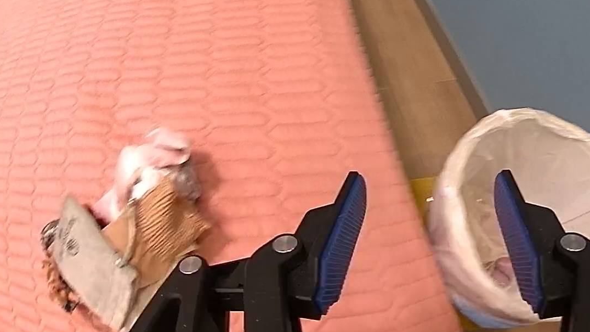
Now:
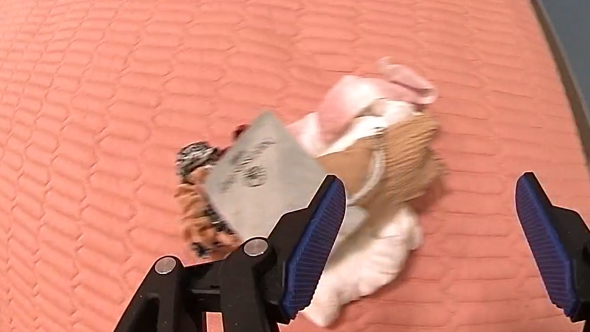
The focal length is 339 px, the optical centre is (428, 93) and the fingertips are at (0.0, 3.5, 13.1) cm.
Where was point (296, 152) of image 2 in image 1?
[90, 224]
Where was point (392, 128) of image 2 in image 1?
[144, 195]
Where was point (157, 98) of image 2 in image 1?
[32, 185]
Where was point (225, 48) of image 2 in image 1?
[67, 131]
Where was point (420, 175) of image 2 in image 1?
[178, 234]
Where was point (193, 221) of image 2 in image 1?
[52, 285]
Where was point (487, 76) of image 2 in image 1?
[274, 109]
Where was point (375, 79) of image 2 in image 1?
[145, 146]
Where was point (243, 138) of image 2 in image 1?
[62, 217]
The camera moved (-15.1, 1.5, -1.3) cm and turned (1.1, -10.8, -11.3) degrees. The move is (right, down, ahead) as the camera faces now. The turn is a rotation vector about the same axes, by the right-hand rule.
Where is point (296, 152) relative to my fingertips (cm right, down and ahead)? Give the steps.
In image 1: (90, 224)
Lens distortion: too large to triangulate
Depth ≈ 17.3 cm
Right of the camera ≈ -7.2 cm
Down from the camera ≈ 3.2 cm
From the fingertips = (right, down, depth) - fingertips = (-7.2, 3.2, 17.3) - (0.0, 3.5, 13.1) = (-7.2, -0.3, 4.2) cm
If I closed now, would that point be between the fingertips? no
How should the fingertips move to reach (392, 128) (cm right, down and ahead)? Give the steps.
In image 1: (144, 195)
Lens distortion: too large to triangulate
Depth ≈ 21.4 cm
Right of the camera = (x - centre x) * depth / focal length = (392 - 428) * 21.4 / 339 = -2.3 cm
Down from the camera = (y - centre y) * depth / focal length = (128 - 93) * 21.4 / 339 = 2.2 cm
From the fingertips = (right, down, depth) - fingertips = (-2.3, 2.2, 21.4) - (0.0, 3.5, 13.1) = (-2.3, -1.3, 8.3) cm
If I closed now, would that point be between the fingertips? no
